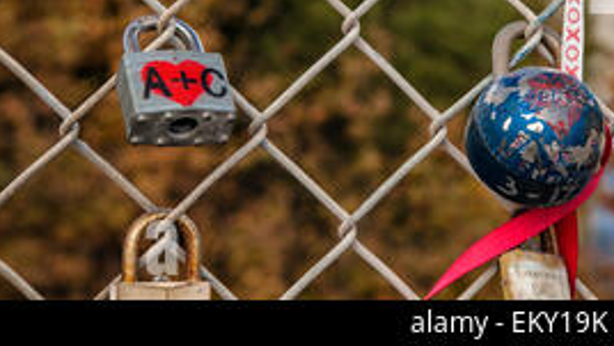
camera range to the red ribbon at x=530, y=230 = 68.9 cm
viewer distance to the round padlock at x=534, y=129 = 65.6 cm
estimated 3D distance, the round padlock at x=534, y=129 to the red ribbon at x=530, y=230 = 5.2 cm
point x=553, y=145 distance to camera = 65.8 cm
3D dist point x=200, y=63 to point x=553, y=145 = 13.2 cm
